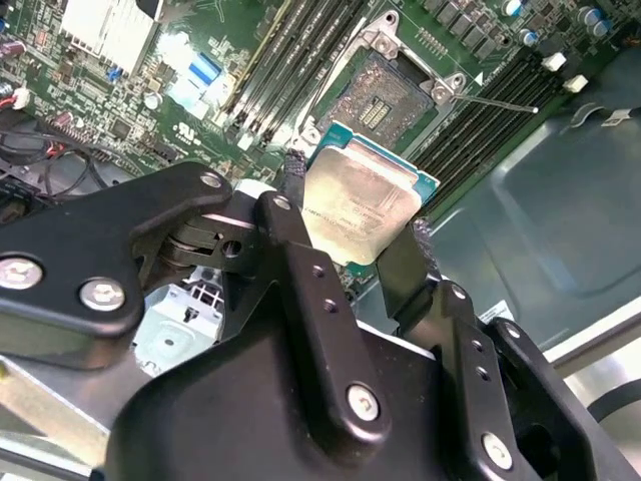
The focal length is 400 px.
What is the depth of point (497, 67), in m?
0.238
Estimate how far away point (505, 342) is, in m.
0.107
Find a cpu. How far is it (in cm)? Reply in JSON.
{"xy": [366, 195], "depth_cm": 14.1}
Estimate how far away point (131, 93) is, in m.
0.258
